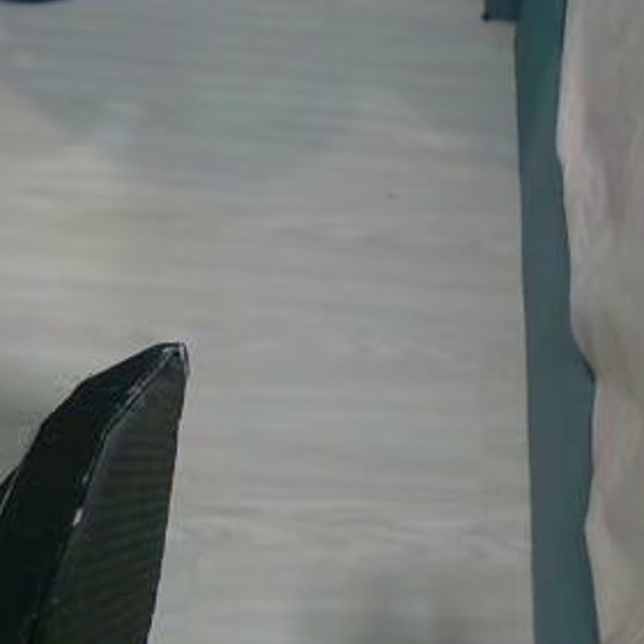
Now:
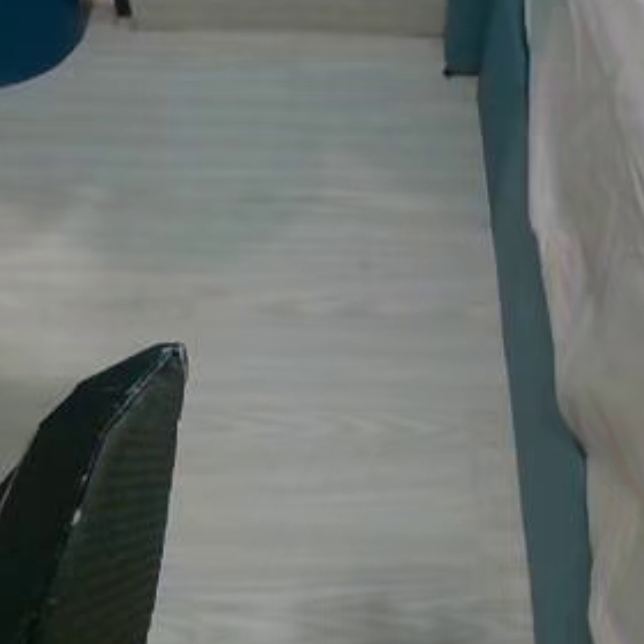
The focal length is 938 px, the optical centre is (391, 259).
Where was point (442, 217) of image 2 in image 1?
[470, 155]
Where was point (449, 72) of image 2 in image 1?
[487, 16]
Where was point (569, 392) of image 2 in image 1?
[583, 316]
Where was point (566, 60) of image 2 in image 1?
out of view
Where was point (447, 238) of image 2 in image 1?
[473, 176]
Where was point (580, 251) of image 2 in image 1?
[603, 178]
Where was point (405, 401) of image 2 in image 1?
[421, 329]
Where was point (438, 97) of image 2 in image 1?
[474, 40]
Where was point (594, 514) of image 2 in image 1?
[598, 429]
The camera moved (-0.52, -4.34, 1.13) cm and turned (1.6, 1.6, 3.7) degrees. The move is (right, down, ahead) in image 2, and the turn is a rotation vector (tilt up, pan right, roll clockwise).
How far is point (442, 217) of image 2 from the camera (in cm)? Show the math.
Same point in image 1: (470, 155)
Lens distortion: small
With the camera's turn undone = (470, 155) rotated by (-1.6, -1.6, -3.7) degrees = (438, 178)
Parallax in y = 178 − 217 = -39 px
Pixels from centre = 178 − 259 = -81 px
Depth = (focal length × move down − pixels from centre × move ahead) / parallax = (938 × (-4.34) − (-81) × 1.13) / (-39) = (-4070.92 − (-91.53)) / (-39) = -3979.39 / (-39) = 102.0 cm
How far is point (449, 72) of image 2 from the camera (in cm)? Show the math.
Same point in image 1: (487, 16)
Lens distortion: small
With the camera's turn undone = (487, 16) rotated by (-1.6, -1.6, -3.7) degrees = (445, 39)
Parallax in y = 39 − 72 = -33 px
Pixels from centre = 39 − 259 = -220 px
Depth = (focal length × move down − pixels from centre × move ahead) / parallax = (938 × (-4.34) − (-220) × 1.13) / (-33) = (-4070.92 − (-248.6)) / (-33) = -3822.32 / (-33) = 115.8 cm
